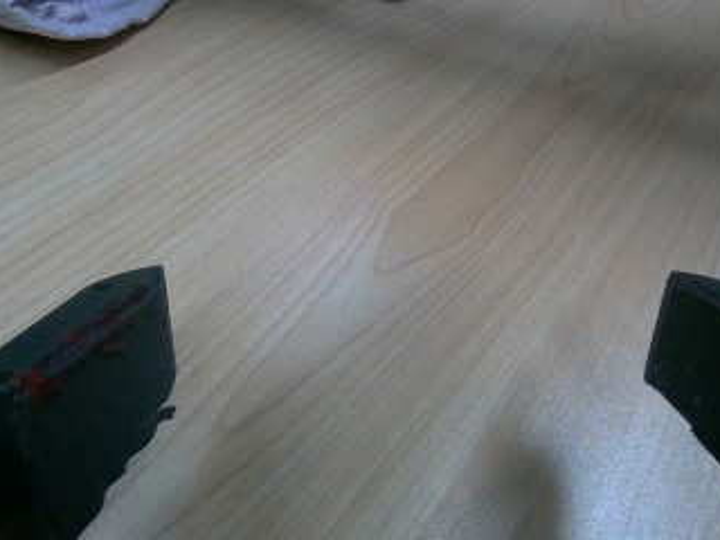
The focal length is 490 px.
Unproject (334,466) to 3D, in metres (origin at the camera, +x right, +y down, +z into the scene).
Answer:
(-0.006, 0.043, 0.108)

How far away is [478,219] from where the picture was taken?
155 mm

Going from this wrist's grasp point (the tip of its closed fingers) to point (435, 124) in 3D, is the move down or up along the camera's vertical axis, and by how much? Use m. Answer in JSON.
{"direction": "up", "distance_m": 0.062}

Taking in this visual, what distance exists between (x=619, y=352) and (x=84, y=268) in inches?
5.80

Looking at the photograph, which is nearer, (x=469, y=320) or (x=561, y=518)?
(x=561, y=518)

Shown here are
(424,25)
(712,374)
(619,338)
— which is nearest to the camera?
(712,374)

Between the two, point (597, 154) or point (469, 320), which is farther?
point (597, 154)

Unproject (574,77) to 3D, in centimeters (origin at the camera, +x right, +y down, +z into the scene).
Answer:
(9.2, -8.3, 20.8)

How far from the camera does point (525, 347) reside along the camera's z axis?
12.8 centimetres

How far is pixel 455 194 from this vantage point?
161 mm

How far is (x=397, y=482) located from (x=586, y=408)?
0.051m

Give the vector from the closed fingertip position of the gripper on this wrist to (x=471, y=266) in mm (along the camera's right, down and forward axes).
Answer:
(22, -9, 30)

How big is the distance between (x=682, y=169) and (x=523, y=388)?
0.375 ft

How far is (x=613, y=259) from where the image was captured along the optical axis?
0.148m

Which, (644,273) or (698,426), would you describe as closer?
(698,426)

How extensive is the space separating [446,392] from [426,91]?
127mm

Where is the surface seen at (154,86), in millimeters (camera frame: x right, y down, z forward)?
(-79, -71, 188)

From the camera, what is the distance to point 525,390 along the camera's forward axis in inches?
4.75

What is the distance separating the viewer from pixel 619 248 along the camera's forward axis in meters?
0.150

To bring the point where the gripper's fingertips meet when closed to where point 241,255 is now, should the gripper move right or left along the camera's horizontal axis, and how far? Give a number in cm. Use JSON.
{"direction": "left", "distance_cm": 4.5}

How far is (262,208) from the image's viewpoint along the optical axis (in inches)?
6.01

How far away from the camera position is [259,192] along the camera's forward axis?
0.157 meters

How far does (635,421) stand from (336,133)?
5.06 inches

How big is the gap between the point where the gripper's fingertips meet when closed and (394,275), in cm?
2.7

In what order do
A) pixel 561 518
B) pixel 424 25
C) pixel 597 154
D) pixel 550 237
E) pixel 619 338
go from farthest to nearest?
1. pixel 424 25
2. pixel 597 154
3. pixel 550 237
4. pixel 619 338
5. pixel 561 518

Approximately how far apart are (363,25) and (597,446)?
0.647 feet

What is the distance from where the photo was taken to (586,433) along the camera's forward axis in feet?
0.377
